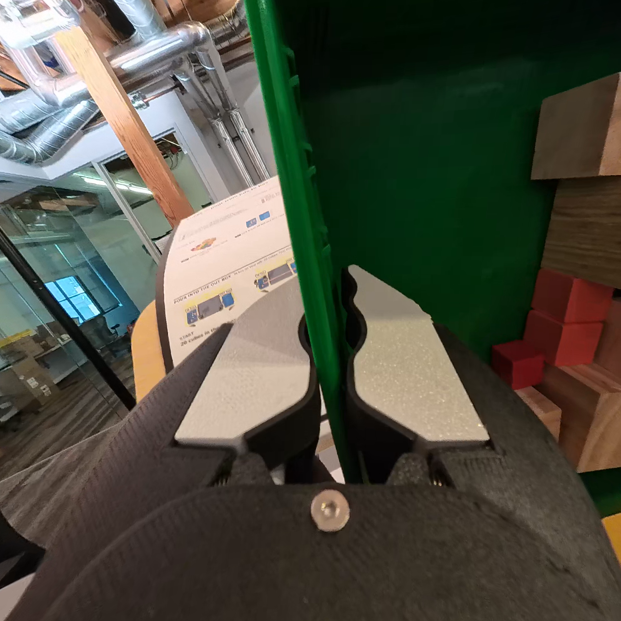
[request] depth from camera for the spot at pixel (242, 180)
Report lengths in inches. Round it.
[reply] About 162 inches.
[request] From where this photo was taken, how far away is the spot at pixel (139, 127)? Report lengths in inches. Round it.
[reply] Around 89 inches.
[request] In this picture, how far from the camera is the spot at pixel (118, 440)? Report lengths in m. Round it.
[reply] 0.07 meters.
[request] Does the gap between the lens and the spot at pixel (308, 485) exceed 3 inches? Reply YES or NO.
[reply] NO.
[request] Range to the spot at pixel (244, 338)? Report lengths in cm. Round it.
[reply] 9 centimeters or so.
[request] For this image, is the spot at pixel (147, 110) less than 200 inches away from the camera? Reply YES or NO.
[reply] YES.
